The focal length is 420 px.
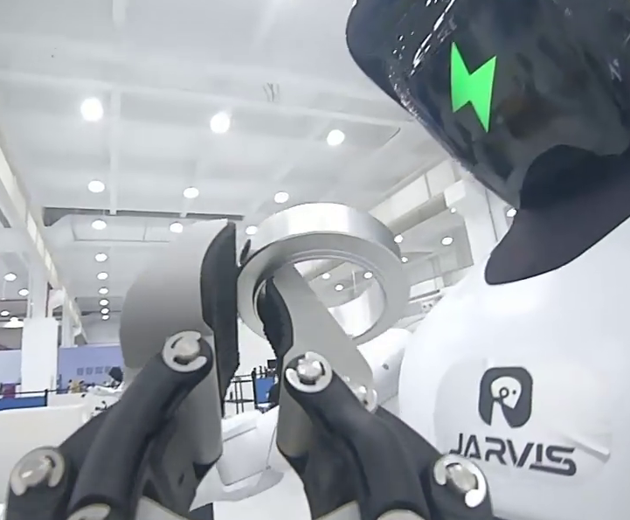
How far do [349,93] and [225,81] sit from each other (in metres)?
1.865

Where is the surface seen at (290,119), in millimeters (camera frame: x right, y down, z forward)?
(-388, -2239, 6676)

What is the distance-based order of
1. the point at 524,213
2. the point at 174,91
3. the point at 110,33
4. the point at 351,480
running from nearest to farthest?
the point at 351,480 < the point at 524,213 < the point at 110,33 < the point at 174,91

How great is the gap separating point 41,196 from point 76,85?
283.4 cm

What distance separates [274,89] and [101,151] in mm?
3107

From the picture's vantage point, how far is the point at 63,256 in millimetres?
7935

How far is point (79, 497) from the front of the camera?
60 mm

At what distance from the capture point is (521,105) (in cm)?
29.9

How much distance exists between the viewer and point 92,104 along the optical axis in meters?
5.758

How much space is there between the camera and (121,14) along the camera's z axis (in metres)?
4.791

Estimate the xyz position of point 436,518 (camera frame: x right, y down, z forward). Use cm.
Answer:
(2.0, 4.3, 7.2)

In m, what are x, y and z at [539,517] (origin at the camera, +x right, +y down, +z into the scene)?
(0.106, 0.122, 0.207)

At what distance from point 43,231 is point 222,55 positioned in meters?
5.240

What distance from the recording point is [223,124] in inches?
256.69

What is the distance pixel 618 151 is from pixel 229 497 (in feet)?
1.878

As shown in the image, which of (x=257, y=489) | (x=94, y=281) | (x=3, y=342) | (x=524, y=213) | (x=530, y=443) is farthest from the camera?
(x=94, y=281)

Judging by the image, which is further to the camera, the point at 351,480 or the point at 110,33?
the point at 110,33

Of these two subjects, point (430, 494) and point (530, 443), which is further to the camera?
point (530, 443)

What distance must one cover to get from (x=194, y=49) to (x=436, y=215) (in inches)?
187.54

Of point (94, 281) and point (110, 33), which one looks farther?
point (94, 281)

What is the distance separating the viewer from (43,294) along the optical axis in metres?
7.439

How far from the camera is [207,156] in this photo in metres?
7.125

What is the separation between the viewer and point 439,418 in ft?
0.885
